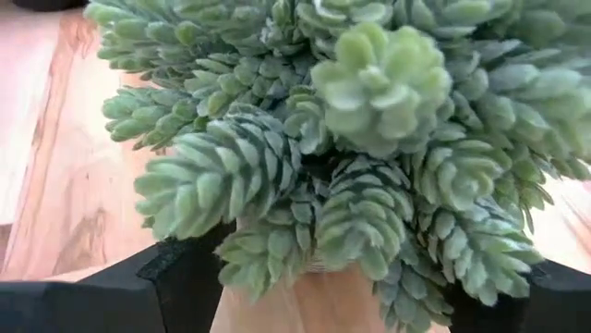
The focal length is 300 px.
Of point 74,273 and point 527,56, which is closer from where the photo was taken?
point 527,56

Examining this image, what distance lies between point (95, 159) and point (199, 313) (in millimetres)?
133

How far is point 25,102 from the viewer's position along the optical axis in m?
0.184

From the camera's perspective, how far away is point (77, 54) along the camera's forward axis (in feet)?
0.711

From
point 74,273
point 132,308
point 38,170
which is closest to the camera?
point 132,308

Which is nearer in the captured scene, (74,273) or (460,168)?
(460,168)

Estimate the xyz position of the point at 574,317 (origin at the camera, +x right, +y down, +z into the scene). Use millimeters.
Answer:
(47, 25, 50)

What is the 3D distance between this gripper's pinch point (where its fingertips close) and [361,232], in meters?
0.052

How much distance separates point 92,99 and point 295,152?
0.188 meters

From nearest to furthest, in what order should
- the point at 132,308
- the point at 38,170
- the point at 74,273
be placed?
1. the point at 132,308
2. the point at 74,273
3. the point at 38,170

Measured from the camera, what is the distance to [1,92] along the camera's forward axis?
0.610ft

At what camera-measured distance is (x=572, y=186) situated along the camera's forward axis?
0.203 metres

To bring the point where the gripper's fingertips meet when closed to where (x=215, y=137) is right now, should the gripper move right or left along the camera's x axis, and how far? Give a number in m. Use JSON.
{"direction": "left", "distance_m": 0.027}

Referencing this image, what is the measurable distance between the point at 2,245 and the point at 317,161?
157 millimetres

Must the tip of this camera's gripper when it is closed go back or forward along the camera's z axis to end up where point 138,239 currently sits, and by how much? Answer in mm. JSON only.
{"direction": "forward", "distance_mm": 34}

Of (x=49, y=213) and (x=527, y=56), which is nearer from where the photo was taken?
(x=527, y=56)

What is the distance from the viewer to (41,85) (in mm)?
194

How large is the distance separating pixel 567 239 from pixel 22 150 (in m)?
0.320

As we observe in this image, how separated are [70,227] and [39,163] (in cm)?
4.7

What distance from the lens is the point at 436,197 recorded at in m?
0.060

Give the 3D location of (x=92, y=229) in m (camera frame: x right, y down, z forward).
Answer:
(-0.099, 0.029, 0.144)

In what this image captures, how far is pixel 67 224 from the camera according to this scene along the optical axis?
0.471ft

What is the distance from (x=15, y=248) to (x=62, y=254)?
0.020 meters

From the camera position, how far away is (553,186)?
0.201 m

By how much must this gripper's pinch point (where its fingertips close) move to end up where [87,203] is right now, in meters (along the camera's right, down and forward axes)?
(-0.117, -0.002, 0.041)

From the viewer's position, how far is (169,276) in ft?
0.205

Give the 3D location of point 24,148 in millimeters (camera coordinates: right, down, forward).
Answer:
(-152, -12, 164)
